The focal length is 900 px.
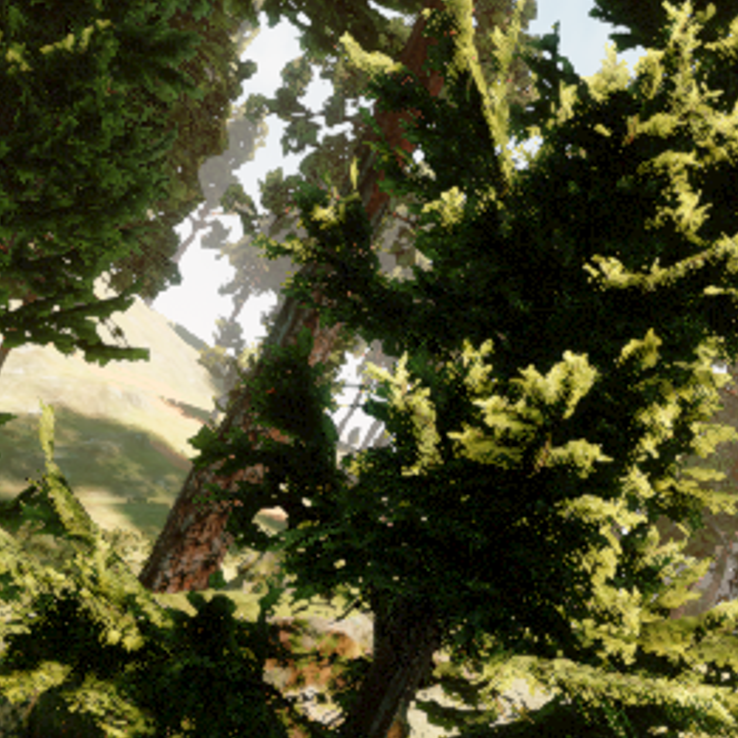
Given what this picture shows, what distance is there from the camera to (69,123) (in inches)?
604

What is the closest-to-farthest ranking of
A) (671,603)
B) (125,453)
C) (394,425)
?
(394,425) < (671,603) < (125,453)

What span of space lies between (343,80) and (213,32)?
6.54 m

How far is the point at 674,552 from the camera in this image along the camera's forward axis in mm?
6898

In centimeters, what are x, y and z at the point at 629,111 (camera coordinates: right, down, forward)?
(198, -191, 717)

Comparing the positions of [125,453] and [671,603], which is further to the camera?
[125,453]

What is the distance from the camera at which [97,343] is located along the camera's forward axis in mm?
17624

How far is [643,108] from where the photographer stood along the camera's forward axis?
7699mm

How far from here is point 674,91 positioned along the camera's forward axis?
25.3ft

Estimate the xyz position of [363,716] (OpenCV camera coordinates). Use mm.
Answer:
(-64, 3724, 9232)

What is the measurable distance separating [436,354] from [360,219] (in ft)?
6.81

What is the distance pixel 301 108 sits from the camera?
4928 centimetres

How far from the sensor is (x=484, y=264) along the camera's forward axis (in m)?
11.2

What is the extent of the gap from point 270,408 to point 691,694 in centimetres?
724

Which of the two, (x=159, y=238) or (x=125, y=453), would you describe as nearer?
(x=159, y=238)

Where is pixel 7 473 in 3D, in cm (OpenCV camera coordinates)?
(-1719, 518, 4270)

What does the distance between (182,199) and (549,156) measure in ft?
112

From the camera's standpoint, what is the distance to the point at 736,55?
793 cm

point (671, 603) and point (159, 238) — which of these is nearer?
point (671, 603)

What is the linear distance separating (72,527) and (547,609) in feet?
15.3

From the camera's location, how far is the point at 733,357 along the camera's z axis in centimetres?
801

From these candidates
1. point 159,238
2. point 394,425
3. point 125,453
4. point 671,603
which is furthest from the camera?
point 125,453

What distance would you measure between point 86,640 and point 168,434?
168 feet
